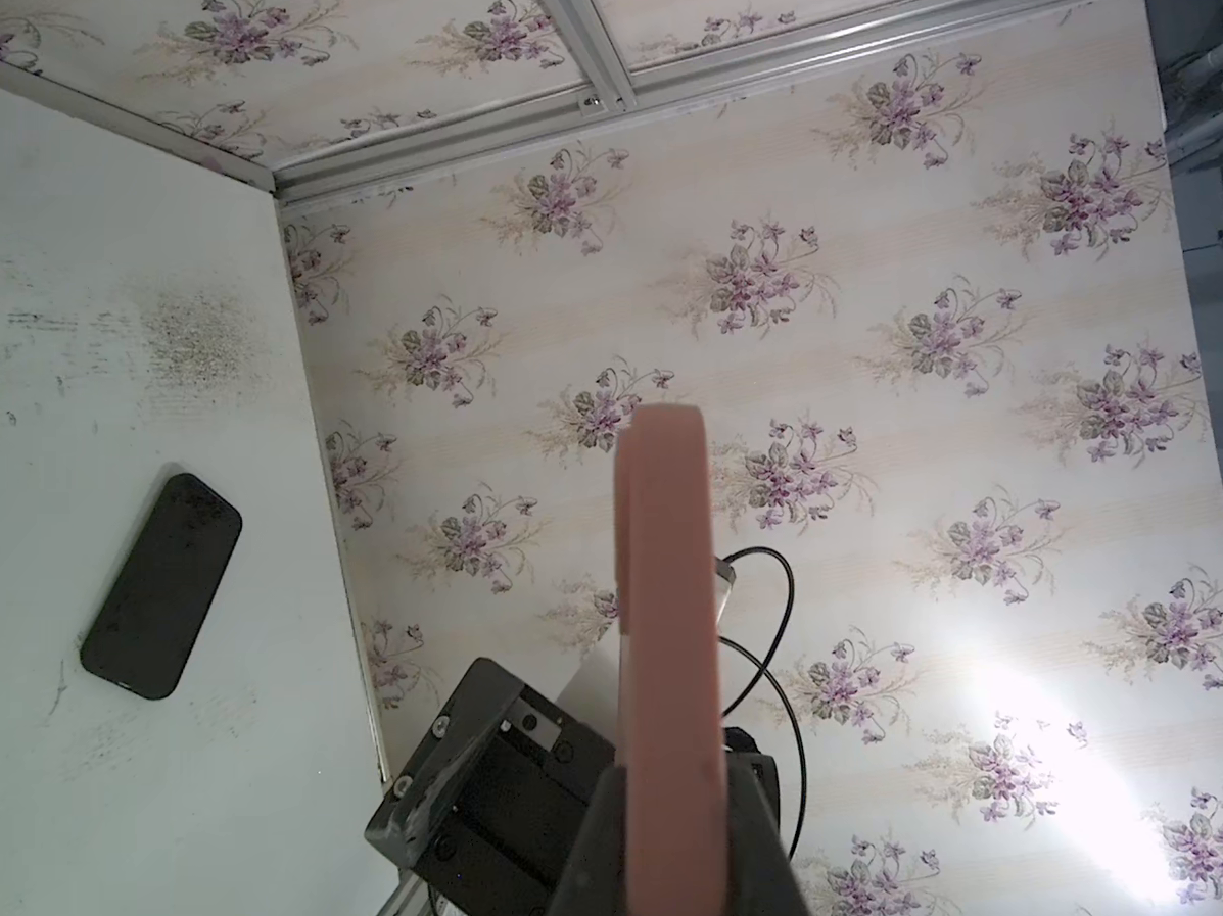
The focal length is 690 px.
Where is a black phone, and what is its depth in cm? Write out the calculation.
Location: (144, 630)
Edges: (124, 564), (209, 607)
Span in the image = √((209 − 124)² + (607 − 564)²) = 95 px
Physical span ≈ 6.8 cm
Depth = focal length × physical span / span in the image = 690 × 6.8 / 95 = 49.4 cm
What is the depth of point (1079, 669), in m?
0.755
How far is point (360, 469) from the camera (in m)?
0.832
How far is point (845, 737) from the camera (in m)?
0.785
